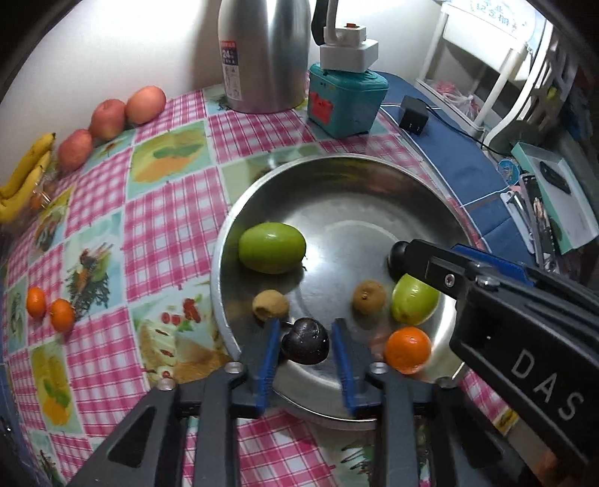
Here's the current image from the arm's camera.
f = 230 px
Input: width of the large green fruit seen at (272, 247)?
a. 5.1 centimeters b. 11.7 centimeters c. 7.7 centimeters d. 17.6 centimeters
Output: a.
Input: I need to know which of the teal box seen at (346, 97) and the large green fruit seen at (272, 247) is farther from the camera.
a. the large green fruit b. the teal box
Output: b.
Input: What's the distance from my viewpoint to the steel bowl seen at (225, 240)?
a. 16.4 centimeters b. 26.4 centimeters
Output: a.
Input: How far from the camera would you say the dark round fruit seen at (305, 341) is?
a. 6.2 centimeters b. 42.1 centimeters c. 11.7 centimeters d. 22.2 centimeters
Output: c.
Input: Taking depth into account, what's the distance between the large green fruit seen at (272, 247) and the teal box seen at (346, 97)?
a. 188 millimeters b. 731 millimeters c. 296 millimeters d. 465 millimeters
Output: a.
